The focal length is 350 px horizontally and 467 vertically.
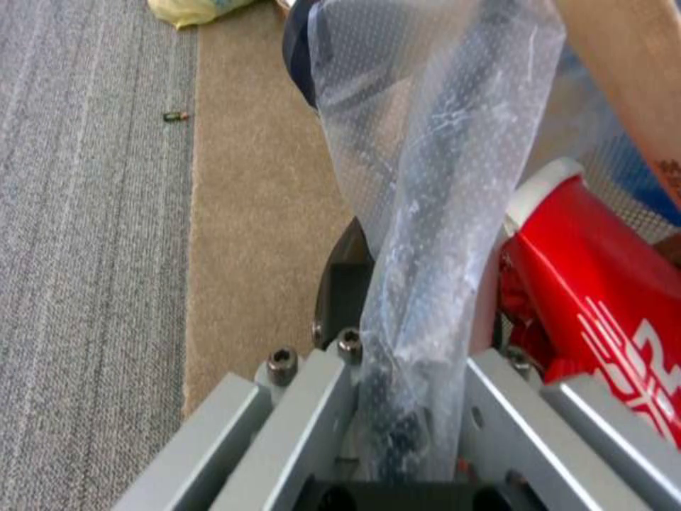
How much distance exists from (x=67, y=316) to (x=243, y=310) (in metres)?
0.229

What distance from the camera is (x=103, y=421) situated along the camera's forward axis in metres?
0.408

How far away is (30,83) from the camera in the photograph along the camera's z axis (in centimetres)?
59.1

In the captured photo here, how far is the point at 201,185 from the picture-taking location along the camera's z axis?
1.774ft

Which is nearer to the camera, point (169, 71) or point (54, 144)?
point (54, 144)

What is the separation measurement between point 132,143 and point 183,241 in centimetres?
17.7

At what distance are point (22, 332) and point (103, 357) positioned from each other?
10.7 centimetres

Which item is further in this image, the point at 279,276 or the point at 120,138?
the point at 120,138

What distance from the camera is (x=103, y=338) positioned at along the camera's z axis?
17.47 inches

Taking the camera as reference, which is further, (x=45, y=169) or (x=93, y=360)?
(x=45, y=169)

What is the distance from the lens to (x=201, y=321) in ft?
1.513

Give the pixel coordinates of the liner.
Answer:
(425, 234)

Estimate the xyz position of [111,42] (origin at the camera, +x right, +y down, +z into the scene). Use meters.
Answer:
(-0.433, -0.307, 0.649)

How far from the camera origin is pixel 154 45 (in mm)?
658

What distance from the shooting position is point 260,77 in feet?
2.108

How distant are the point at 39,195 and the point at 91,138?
101 mm

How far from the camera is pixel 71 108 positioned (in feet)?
1.905

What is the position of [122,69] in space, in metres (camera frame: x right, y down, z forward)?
(-0.397, -0.258, 0.625)
